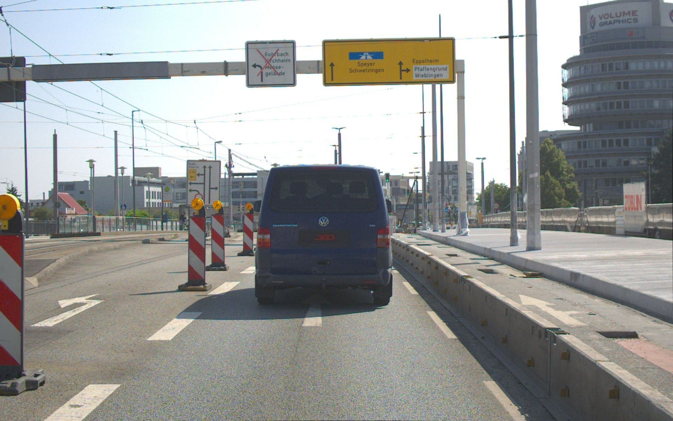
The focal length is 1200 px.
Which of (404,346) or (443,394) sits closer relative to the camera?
(443,394)

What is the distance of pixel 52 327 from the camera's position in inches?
539

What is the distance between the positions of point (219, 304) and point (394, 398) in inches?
311

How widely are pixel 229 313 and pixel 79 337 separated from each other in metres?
3.09

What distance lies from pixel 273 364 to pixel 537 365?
2480 millimetres

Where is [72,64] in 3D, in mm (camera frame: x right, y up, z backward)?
(-11572, 6215, -53139)

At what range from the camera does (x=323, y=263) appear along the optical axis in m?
15.4

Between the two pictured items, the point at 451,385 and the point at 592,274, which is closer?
the point at 451,385

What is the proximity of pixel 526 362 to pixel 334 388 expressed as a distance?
181cm

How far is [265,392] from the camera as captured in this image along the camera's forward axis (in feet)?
30.5

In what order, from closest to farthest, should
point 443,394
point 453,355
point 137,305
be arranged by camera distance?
point 443,394 < point 453,355 < point 137,305

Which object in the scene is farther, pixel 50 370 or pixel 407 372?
pixel 407 372

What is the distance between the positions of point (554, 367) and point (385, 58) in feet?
145

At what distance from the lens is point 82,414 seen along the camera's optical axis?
27.4 ft

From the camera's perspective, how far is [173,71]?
53046mm

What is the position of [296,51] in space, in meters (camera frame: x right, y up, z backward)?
(-1.66, 6.74, -52.71)

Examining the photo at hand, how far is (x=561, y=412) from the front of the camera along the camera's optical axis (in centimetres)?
825

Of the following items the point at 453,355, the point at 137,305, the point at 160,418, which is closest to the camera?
the point at 160,418

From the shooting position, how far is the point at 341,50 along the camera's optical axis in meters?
52.7

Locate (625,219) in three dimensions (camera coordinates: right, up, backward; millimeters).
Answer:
(11194, -497, -46142)

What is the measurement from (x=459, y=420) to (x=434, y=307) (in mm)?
8220

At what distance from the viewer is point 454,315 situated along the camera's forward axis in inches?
603

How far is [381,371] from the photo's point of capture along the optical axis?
408 inches
